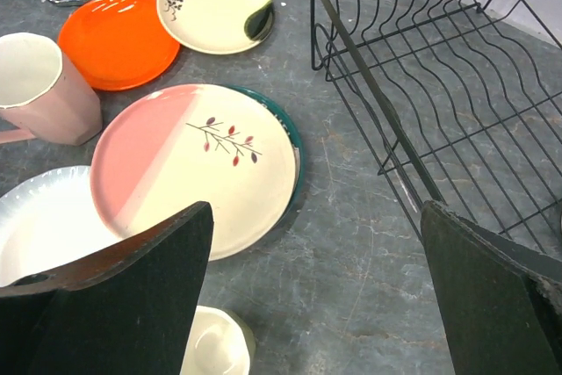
If you had to point to where the pink mug is, would you point left or right of centre? Answer: Left
From the viewpoint of someone looking out from the camera, is the pink mug on their right or left? Answer: Left
